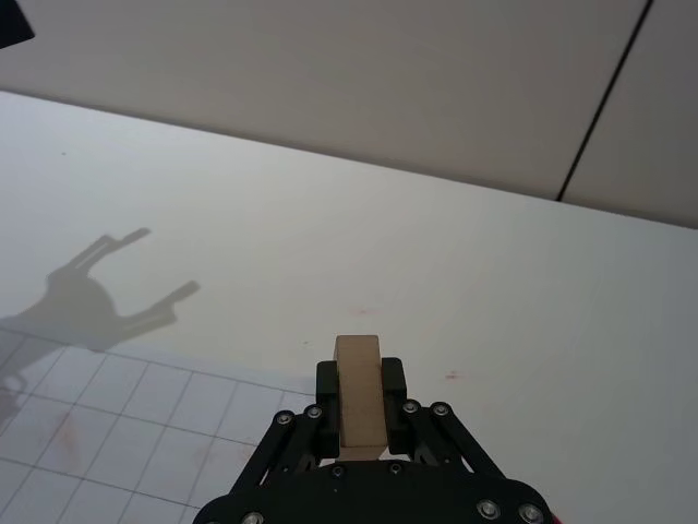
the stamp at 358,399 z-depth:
159 millimetres.
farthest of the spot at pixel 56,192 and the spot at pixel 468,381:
The spot at pixel 56,192.
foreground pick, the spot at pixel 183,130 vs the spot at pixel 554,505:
The spot at pixel 554,505.
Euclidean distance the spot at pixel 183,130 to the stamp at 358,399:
404 millimetres.
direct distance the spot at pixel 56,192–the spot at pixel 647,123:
518 millimetres.
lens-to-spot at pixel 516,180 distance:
405 millimetres.
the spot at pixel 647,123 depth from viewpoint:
333 millimetres.
